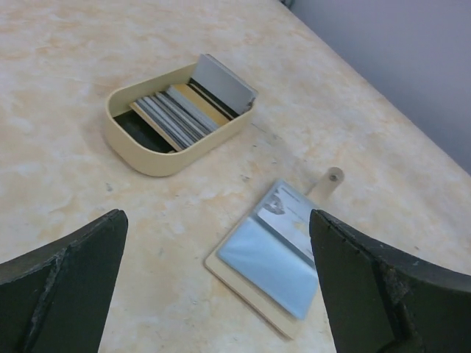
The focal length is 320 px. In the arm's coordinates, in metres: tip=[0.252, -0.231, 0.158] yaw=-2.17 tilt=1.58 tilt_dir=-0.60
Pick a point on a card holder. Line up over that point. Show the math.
Card holder: at (150, 158)
Spot straight below the gripper: (160, 314)
Gap right in the image ≈ -0.031 m
Gap up in the image ≈ 0.129 m
Image right, in the arm's axes = (cos(yaw), sin(yaw)) = (cos(-2.17), sin(-2.17)) = (-0.564, -0.826)
Image up, in the arm's axes = (-sin(yaw), cos(yaw)) = (0.826, -0.564)
Move = gap right · image right + gap up · image up = -0.031 · (-0.564, -0.826) + 0.129 · (0.826, -0.564) = (0.124, -0.047) m
New position = tip + move = (0.252, -0.231) + (0.124, -0.047) = (0.376, -0.278) m
Distance to move = √(0.124² + (-0.047)²) = 0.133 m
Lined up before moving (within 0.02 m)? 0.133 ≥ 0.02, so no
